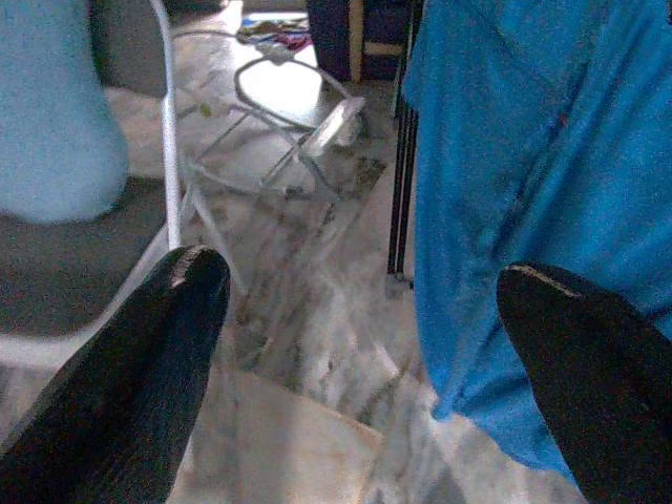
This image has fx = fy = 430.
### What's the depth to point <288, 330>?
95.3 cm

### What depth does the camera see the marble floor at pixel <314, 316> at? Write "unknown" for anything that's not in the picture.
97.6 cm

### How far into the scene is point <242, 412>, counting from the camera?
83.1 cm

